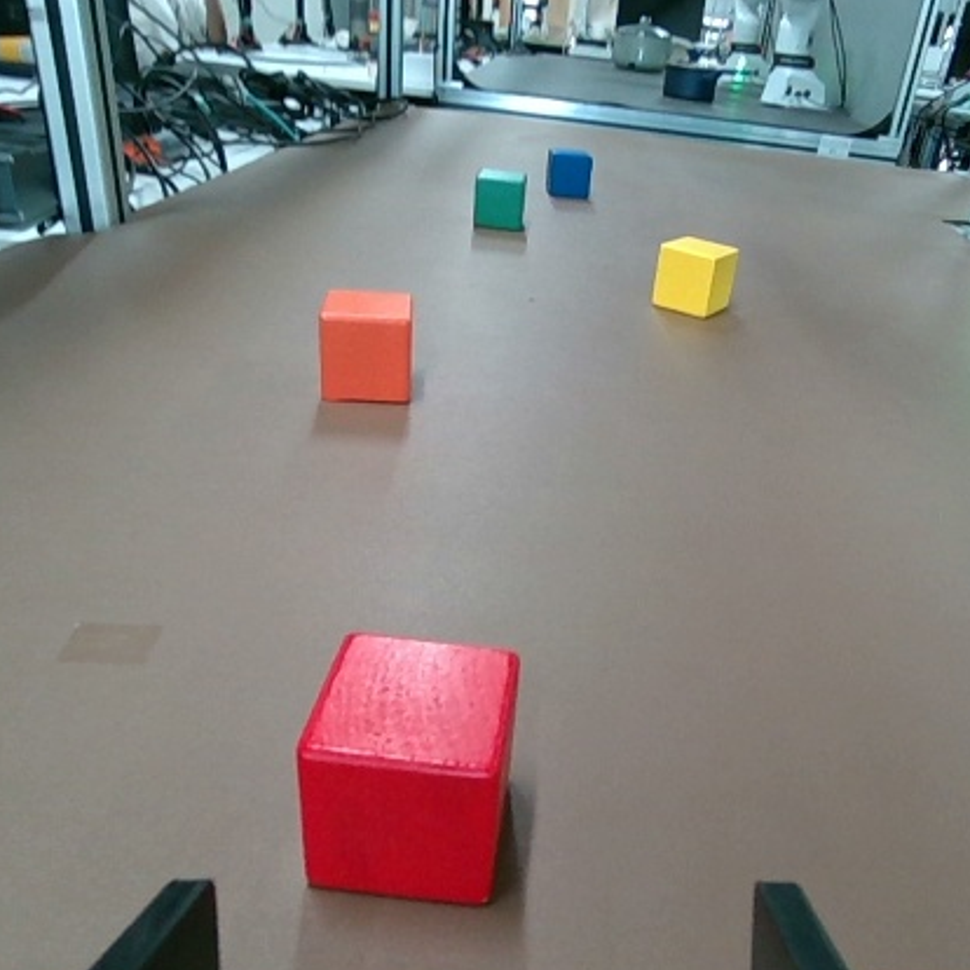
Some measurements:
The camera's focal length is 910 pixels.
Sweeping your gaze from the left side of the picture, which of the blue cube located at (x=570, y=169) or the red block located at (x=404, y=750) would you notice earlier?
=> the red block
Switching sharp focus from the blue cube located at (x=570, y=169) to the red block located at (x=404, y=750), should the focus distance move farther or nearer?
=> nearer
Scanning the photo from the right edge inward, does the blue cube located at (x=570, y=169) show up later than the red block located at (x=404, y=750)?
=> no
